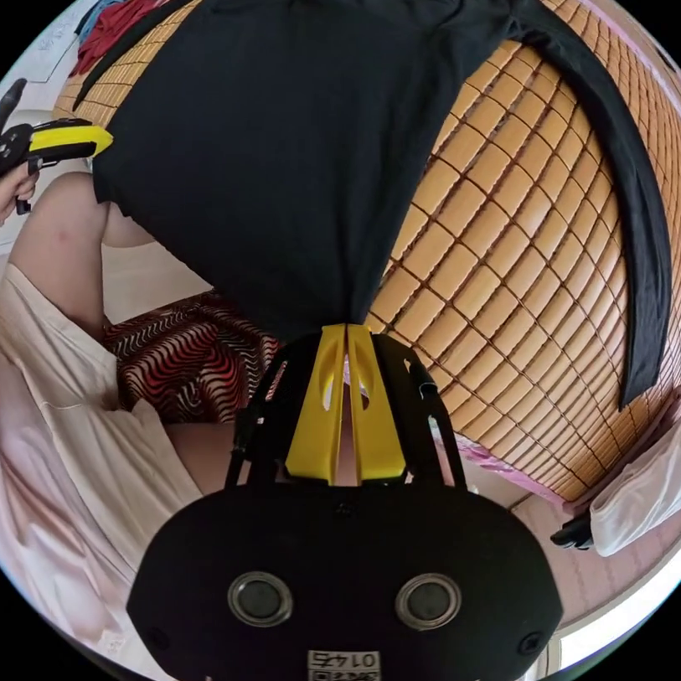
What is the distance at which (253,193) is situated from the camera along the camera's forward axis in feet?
0.463

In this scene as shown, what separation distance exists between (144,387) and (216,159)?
29.2 centimetres

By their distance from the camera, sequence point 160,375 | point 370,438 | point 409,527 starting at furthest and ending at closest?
point 160,375 > point 370,438 > point 409,527

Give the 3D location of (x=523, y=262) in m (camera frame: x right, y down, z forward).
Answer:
(0.130, -0.054, 0.129)

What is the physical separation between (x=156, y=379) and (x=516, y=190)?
17.14 inches

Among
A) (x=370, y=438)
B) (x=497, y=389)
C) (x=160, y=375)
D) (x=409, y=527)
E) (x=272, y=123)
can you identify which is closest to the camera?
(x=409, y=527)

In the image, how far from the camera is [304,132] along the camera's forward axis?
0.395ft

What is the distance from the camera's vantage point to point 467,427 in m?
0.183

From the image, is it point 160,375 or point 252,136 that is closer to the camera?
point 252,136

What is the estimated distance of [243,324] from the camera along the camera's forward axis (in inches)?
17.98

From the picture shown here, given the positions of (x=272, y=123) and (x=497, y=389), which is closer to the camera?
(x=272, y=123)

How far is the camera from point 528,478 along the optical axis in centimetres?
19.7

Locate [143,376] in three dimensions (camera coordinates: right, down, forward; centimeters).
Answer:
(-27.5, 5.4, 25.7)

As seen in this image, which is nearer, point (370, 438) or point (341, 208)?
point (370, 438)

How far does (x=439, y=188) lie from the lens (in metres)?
0.123

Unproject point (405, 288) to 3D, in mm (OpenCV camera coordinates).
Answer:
(44, -35, 151)

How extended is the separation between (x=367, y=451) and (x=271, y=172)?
174 millimetres

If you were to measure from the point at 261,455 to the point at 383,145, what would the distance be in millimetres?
177

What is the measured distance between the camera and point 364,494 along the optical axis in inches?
1.93

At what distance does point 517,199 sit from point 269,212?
175mm

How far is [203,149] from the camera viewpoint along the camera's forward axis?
13.0 cm

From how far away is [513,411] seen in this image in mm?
171

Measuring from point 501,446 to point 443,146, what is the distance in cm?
25.9
